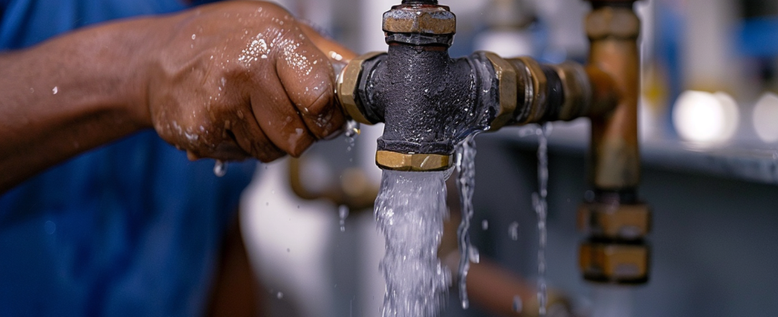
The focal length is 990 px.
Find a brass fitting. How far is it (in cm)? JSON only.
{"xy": [412, 161], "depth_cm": 70.8}
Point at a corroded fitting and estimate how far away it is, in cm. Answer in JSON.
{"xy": [504, 90], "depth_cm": 73.6}
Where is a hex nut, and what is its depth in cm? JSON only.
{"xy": [419, 20], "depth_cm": 68.9}
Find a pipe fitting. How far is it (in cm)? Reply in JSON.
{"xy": [351, 87], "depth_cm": 74.6}
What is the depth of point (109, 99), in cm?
82.9
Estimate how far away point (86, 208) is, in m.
1.113
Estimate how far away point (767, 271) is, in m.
1.041
